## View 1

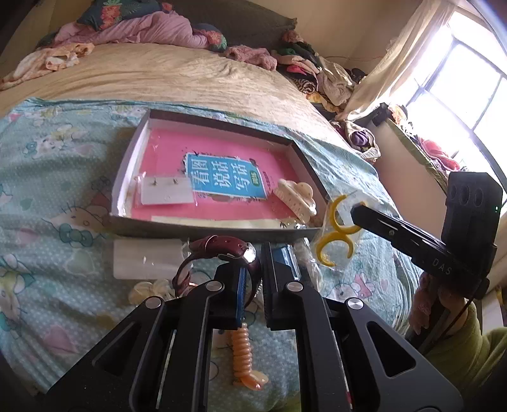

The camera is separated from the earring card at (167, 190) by 22 cm.
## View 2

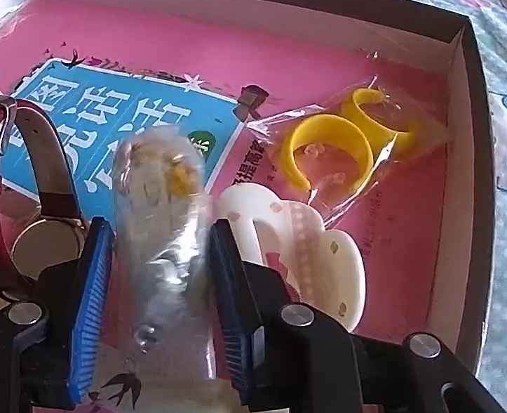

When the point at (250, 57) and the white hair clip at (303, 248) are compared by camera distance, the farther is the point at (250, 57).
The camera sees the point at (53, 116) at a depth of 19 cm.
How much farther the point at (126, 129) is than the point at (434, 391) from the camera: 12 cm.
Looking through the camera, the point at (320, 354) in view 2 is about 7 cm away.
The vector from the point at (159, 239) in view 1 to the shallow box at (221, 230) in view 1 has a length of 6 cm.
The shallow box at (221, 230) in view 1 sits 19 cm from the camera.
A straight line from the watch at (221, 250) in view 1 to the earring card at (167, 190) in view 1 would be 15 cm long.
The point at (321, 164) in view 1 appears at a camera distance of 47 cm.
